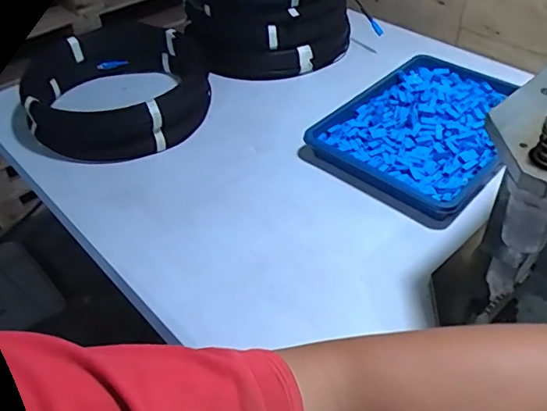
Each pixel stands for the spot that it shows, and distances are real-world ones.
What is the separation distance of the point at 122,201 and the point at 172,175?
0.077 metres

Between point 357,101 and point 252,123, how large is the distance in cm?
17.5

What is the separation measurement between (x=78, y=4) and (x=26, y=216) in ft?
2.065

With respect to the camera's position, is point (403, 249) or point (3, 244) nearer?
point (403, 249)

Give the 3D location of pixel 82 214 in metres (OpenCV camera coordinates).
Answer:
(-0.257, 0.012, 0.695)

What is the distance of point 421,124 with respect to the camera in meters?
0.767

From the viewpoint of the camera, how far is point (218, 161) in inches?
28.66

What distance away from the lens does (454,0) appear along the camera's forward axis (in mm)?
1025

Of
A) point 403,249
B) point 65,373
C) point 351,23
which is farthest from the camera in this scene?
point 351,23

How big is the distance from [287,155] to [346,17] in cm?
33.1

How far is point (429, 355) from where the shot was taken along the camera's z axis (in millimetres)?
316

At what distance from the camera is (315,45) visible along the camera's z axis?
2.920 feet

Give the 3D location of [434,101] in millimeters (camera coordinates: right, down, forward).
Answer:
(247, -160, 793)

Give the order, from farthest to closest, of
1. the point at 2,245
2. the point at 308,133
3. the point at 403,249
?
1. the point at 2,245
2. the point at 308,133
3. the point at 403,249

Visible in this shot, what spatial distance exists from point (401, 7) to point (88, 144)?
2.457 feet

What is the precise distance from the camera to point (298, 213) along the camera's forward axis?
0.668 meters

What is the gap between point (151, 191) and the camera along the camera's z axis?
709 millimetres

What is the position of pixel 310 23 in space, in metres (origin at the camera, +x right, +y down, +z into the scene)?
(0.061, -0.304, 0.864)

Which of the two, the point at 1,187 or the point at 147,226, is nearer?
the point at 147,226

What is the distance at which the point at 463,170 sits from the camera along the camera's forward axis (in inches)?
26.77

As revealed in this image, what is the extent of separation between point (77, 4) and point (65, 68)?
68.3 centimetres

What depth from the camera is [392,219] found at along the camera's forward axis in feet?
2.101

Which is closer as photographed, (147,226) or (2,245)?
(147,226)
